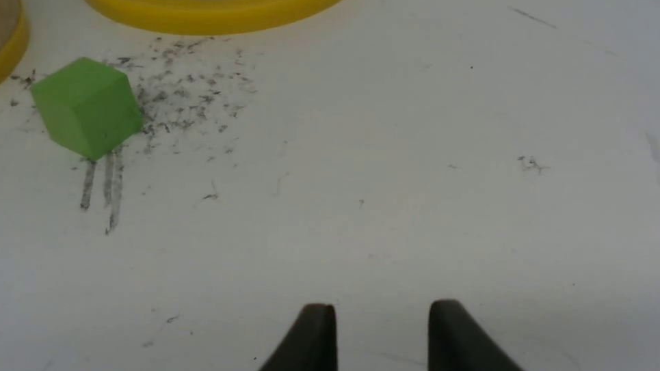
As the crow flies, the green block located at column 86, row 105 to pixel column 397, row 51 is 17 cm.
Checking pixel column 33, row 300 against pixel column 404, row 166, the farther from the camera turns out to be pixel column 404, row 166.
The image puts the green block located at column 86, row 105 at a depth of 28 cm.
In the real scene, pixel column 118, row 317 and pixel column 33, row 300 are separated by 3 cm, point to point.
